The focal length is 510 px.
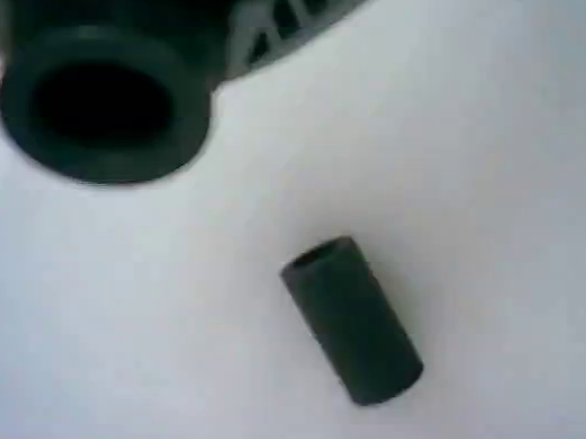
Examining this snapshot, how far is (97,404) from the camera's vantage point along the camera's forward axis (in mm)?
233

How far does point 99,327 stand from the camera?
244 mm

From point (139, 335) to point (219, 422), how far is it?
55 mm

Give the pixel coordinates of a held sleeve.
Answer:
[101, 103]

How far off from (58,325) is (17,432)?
4.7 cm

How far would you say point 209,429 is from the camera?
234 millimetres

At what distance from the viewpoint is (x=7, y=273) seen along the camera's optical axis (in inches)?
9.77

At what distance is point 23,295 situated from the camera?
24.6cm

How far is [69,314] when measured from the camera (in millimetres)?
245

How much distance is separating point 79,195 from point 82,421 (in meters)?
0.107

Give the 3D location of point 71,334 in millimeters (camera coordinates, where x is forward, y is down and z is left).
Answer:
(242, 53, 102)

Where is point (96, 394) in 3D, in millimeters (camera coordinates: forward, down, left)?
(235, 79, 88)

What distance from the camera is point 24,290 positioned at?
0.246 m

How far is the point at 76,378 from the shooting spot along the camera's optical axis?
0.775 ft
